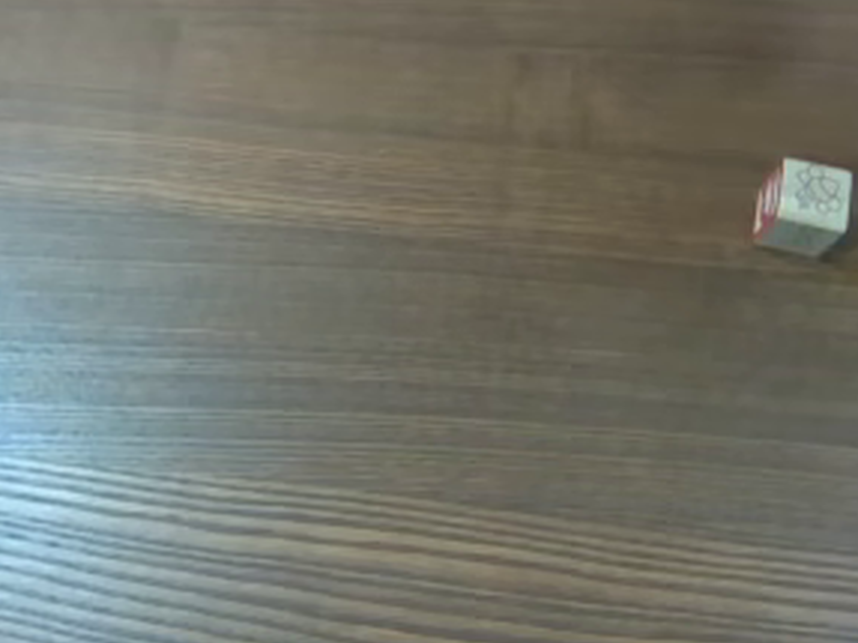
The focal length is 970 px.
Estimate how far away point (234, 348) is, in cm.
42.1
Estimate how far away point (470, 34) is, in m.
0.467
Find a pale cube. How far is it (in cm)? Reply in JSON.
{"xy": [802, 222], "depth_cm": 41.0}
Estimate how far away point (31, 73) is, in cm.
45.5
